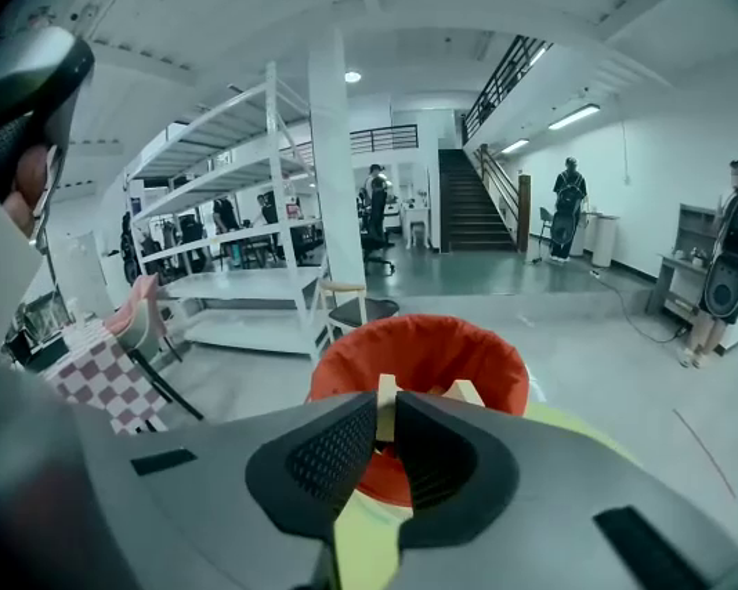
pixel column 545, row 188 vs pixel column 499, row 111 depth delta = 0.54 m.
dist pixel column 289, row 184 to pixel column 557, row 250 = 3.37 m.
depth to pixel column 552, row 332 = 1.39 m.
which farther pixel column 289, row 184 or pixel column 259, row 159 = Pixel column 289, row 184.
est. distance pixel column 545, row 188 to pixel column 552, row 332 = 3.71 m.
